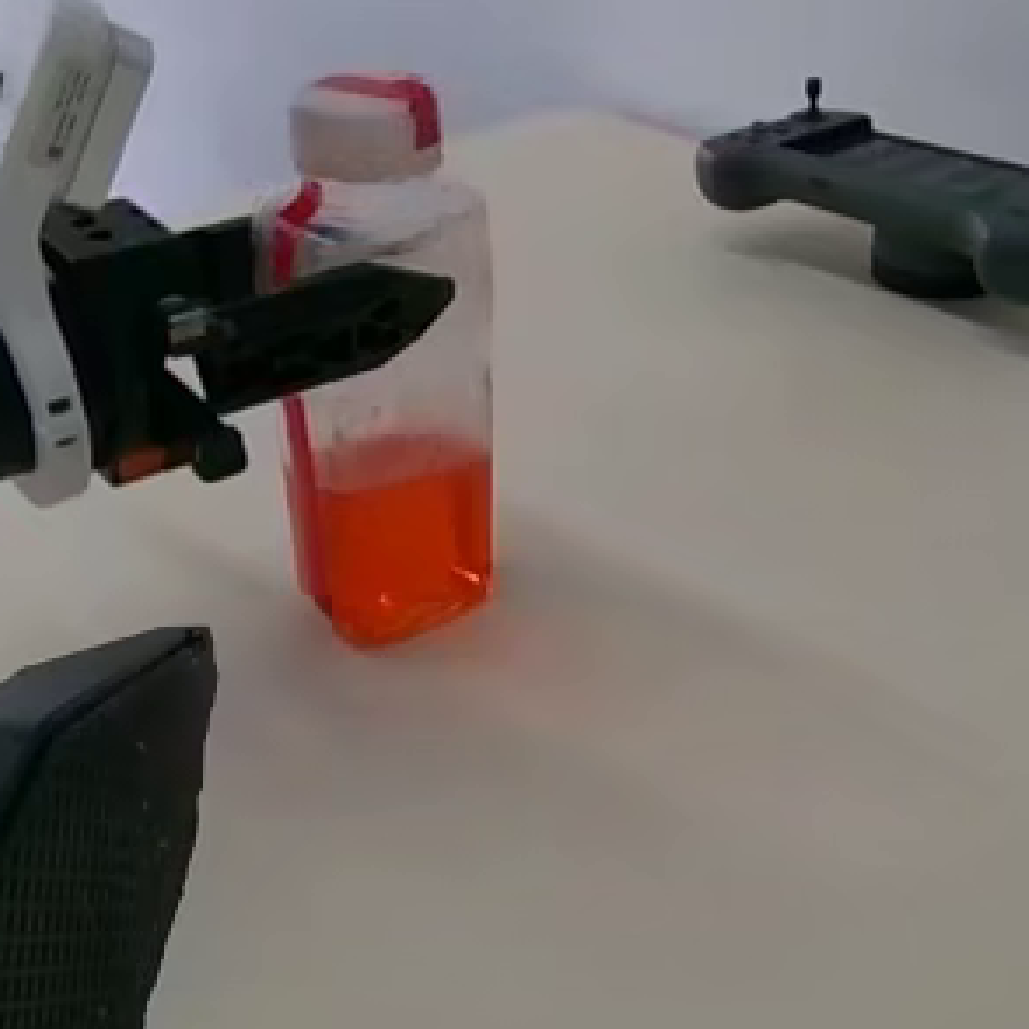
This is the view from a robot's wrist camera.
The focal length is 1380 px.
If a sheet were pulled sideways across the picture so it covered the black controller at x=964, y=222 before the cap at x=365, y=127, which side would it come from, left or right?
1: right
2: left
1

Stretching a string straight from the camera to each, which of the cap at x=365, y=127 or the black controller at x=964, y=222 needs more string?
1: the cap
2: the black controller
2

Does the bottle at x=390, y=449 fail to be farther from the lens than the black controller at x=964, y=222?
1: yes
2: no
1

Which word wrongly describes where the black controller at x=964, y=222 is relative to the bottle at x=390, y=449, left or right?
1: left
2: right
1

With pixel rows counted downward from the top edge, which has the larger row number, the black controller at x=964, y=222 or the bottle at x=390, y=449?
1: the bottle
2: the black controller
1

